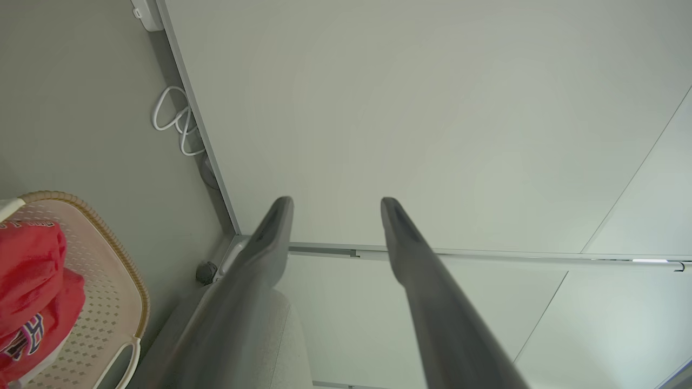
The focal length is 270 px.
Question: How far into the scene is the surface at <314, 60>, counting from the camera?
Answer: Approximately 60.2 cm

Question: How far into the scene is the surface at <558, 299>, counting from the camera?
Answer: Approximately 96.5 cm

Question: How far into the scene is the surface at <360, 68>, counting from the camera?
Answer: Approximately 60.5 cm

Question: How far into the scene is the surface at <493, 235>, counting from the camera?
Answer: Approximately 85.1 cm

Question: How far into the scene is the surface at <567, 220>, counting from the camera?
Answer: Approximately 79.3 cm

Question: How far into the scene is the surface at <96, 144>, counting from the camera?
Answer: Approximately 49.7 cm

